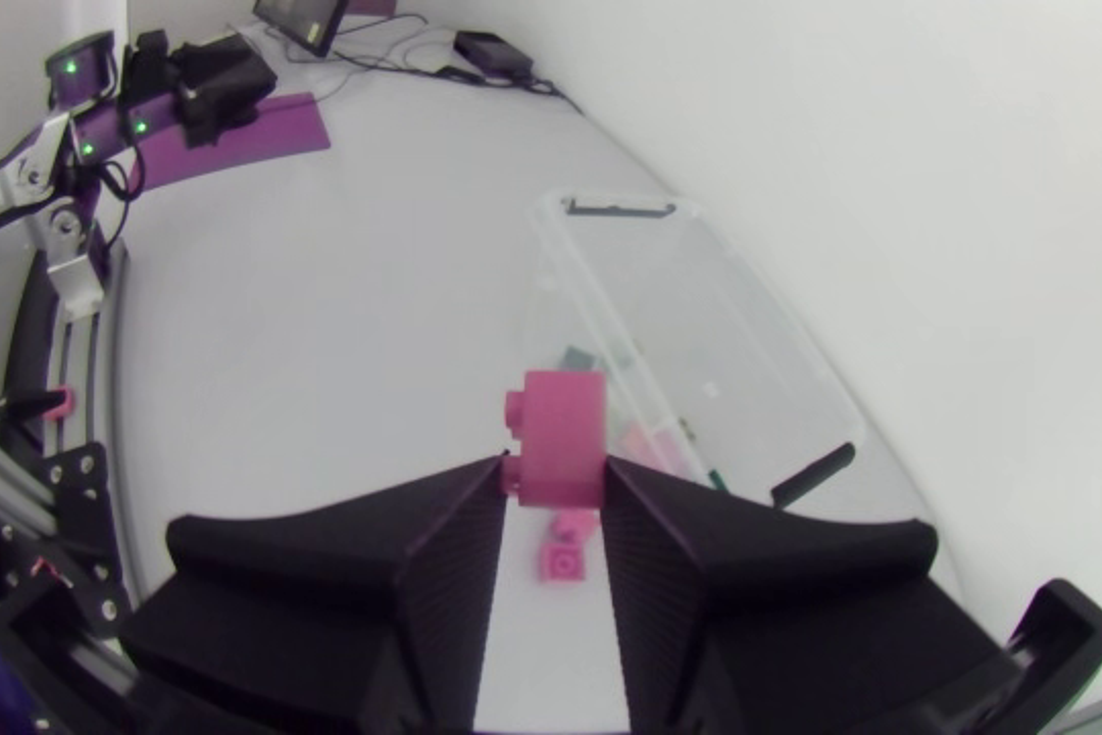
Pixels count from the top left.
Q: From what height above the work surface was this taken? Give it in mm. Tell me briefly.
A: It's 369 millimeters up.
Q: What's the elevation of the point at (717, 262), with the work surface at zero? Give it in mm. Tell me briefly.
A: Its height is 152 millimeters.
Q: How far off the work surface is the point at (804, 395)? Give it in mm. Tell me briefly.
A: It's 146 millimeters up.
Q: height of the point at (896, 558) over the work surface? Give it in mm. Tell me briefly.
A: It's 337 millimeters up.
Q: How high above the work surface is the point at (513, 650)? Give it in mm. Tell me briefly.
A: It's 0 millimeters up.
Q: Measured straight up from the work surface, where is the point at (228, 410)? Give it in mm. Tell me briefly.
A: It's 0 millimeters up.
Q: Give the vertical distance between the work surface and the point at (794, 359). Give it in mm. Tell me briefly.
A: Its height is 155 millimeters.
